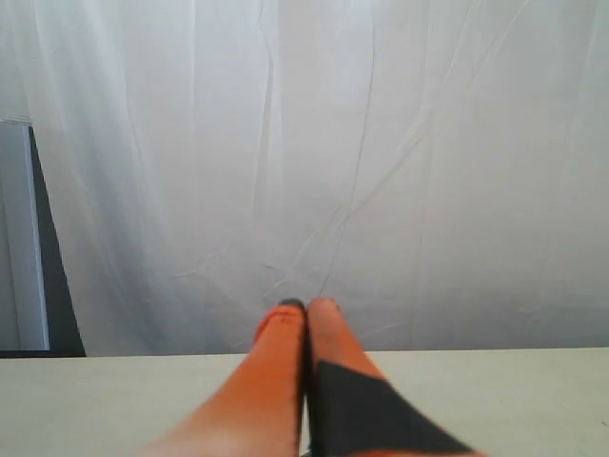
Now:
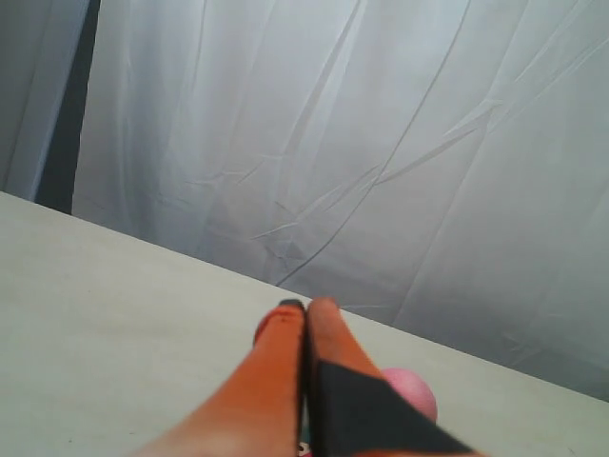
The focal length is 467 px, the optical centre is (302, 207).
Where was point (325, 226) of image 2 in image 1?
[316, 270]
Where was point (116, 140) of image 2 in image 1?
[96, 260]
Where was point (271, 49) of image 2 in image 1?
[206, 133]
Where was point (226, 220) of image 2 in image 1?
[223, 297]
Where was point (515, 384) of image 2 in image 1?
[540, 364]
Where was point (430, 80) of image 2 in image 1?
[364, 108]
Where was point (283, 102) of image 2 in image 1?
[235, 176]
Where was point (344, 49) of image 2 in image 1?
[274, 109]
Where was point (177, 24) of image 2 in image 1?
[112, 141]
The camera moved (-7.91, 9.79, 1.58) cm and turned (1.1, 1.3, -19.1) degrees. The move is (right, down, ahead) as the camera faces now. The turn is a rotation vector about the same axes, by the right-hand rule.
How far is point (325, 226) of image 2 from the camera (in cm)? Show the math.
In image 1: (316, 270)
Lens distortion: small
Corrected for the turn = (316, 270) rotated by (-1.1, -1.3, 19.1) degrees = (283, 278)
Disparity in y = 278 - 226 = 52 px
Pixels from centre = 278 - 207 = 71 px
Depth = (focal length × move down - pixels from centre × move ahead) / disparity = (467 × 9.79 - 71 × 1.58) / 52 = (4571.93 - 112.18) / 52 = 4459.75 / 52 = 85.8 cm
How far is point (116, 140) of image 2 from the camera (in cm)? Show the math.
In image 1: (96, 260)
Lens distortion: small
Corrected for the turn = (96, 260) rotated by (-1.1, -1.3, 19.1) degrees = (76, 197)
Disparity in y = 197 - 140 = 57 px
Pixels from centre = 197 - 207 = -10 px
Depth = (focal length × move down - pixels from centre × move ahead) / disparity = (467 × 9.79 - (-10) × 1.58) / 57 = (4571.93 - (-15.8)) / 57 = 4587.73 / 57 = 80.5 cm
